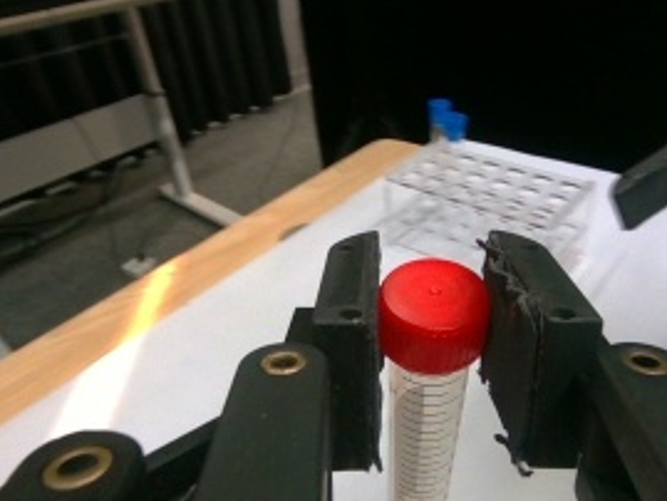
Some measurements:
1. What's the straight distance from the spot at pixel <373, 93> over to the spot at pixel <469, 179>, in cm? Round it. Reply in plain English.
Straight-line distance, the spot at pixel <373, 93> to the spot at pixel <469, 179>: 112 centimetres.
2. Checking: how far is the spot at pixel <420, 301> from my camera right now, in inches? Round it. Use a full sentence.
Relative to the camera, the spot at pixel <420, 301> sits at a depth of 4 inches.
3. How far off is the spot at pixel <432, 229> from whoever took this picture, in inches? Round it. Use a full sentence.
From where the picture was taken, the spot at pixel <432, 229> is about 20 inches away.
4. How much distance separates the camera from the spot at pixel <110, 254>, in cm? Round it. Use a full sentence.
The spot at pixel <110, 254> lies at roughly 176 centimetres from the camera.
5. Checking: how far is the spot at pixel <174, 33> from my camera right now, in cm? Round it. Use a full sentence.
Seen from the camera, the spot at pixel <174, 33> lies at a depth of 225 centimetres.
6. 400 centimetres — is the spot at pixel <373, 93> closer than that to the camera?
Yes.
